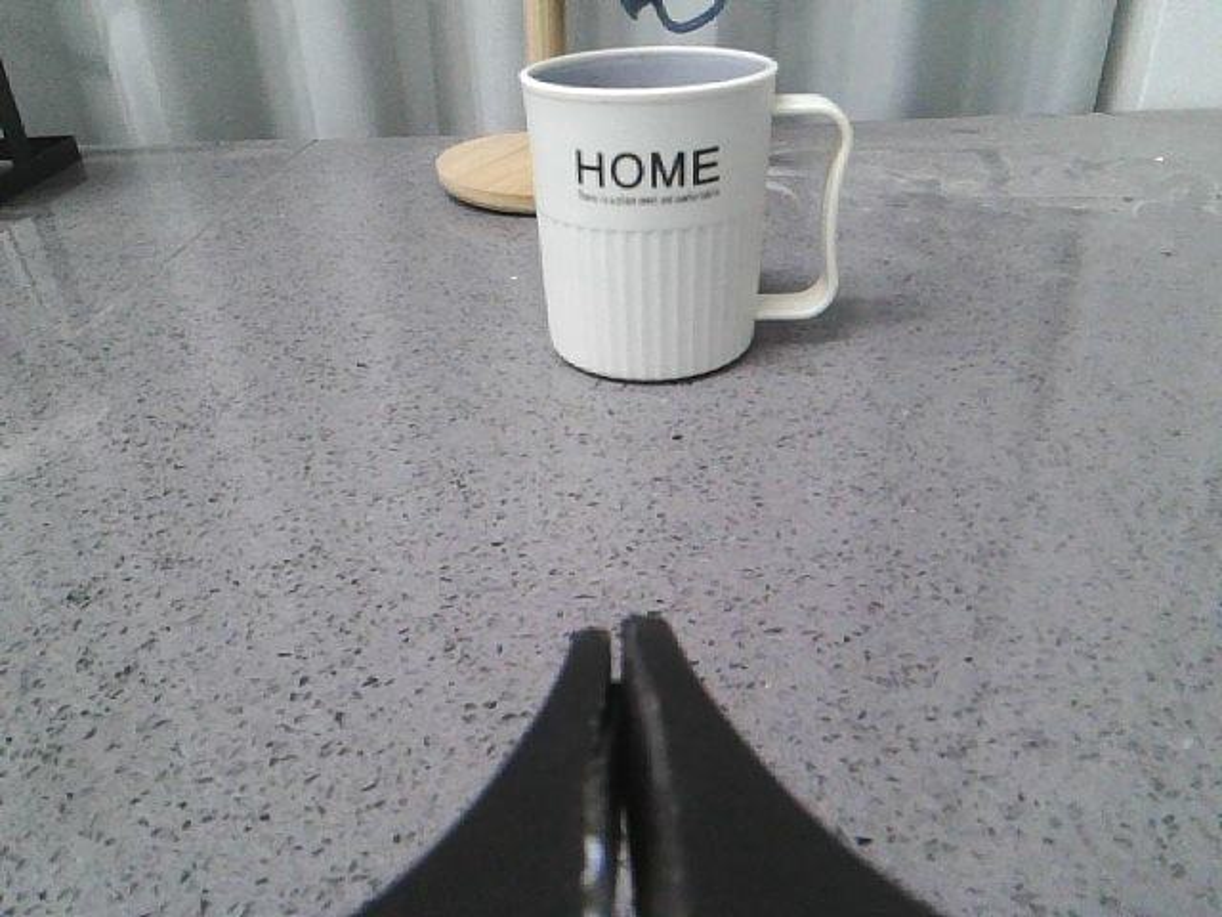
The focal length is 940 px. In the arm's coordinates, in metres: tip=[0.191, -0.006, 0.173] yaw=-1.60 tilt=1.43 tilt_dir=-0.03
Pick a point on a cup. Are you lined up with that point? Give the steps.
Cup: at (652, 138)
Going straight down, the gripper lands: below the picture
Error right in the picture ~ 0.010 m
Error up in the picture ~ 0.203 m
Picture right, in the arm's axes = (cos(yaw), sin(yaw)) = (cos(-1.60), sin(-1.60)) = (-0.029, -1.000)
Picture up, in the arm's axes = (-sin(yaw), cos(yaw)) = (1.000, -0.029)
Move = error right * picture right + error up * picture up = 0.010 * (-0.029, -1.000) + 0.203 * (1.000, -0.029) = (0.203, -0.016) m
Target = tip + move = (0.191, -0.006) + (0.203, -0.016) = (0.394, -0.022) m
Length of the move = sqrt(0.203**2 + (-0.016)**2) = 0.204 m
Lined up (within 0.02 m)? 0.204 >= 0.02, so no
